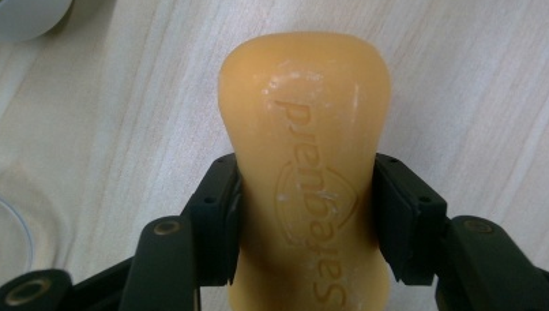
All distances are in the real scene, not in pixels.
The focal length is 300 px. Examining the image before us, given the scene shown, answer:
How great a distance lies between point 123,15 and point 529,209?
164mm

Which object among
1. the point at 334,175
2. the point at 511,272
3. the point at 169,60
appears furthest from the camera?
the point at 169,60

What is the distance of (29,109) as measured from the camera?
0.105m

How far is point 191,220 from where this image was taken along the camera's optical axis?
6.9cm

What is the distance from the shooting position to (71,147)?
0.347ft

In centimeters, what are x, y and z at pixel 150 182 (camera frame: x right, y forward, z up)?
(-4.5, 10.7, -1.0)

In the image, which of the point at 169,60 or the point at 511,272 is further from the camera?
the point at 169,60

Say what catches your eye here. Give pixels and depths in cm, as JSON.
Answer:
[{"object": "orange soap bar", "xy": [308, 178], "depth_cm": 7.3}]

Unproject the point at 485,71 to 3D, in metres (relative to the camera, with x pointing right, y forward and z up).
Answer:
(0.076, 0.105, 0.030)

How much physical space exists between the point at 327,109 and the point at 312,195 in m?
0.021

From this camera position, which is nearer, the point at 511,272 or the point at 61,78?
the point at 511,272

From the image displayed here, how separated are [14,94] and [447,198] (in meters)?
0.161

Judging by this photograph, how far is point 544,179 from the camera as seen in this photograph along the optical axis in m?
0.109

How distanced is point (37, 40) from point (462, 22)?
0.150 metres

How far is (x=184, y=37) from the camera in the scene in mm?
103

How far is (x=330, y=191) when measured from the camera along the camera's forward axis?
7.4cm

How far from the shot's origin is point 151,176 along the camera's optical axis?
4.22 inches

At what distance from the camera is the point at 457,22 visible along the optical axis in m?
0.103
